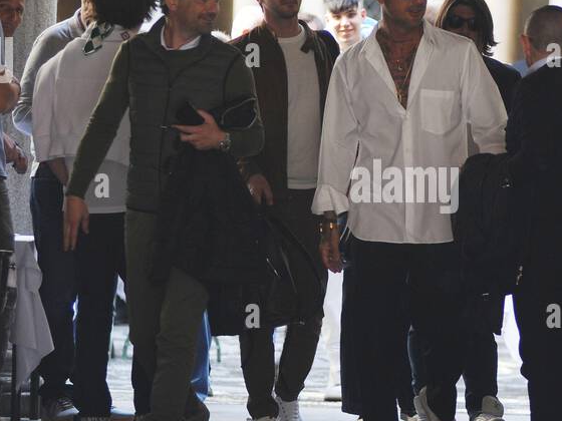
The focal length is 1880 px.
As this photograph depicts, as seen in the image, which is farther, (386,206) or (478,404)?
(478,404)

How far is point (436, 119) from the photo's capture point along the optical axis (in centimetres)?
644

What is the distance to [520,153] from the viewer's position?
609 cm

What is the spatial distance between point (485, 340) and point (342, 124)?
4.57ft

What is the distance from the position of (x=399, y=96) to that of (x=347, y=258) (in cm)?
64

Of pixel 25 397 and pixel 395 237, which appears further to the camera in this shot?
pixel 25 397

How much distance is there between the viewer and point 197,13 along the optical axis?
6.56 meters

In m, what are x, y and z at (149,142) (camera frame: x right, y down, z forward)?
(-0.46, -0.24, 6.60)

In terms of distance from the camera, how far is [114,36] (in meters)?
7.30

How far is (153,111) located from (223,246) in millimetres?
572

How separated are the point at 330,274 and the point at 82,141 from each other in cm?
256

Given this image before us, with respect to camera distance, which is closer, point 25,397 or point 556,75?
point 556,75

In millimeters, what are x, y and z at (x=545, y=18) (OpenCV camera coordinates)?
(899, -655, 6366)

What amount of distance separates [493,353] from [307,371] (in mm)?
756

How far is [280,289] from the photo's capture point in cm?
687

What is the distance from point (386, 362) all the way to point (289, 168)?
111 cm

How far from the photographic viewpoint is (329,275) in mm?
8681

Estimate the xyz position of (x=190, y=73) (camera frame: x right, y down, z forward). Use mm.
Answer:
(-314, -476, 6572)

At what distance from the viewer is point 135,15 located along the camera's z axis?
287 inches

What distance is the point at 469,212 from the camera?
20.1ft

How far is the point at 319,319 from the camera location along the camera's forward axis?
7349 millimetres
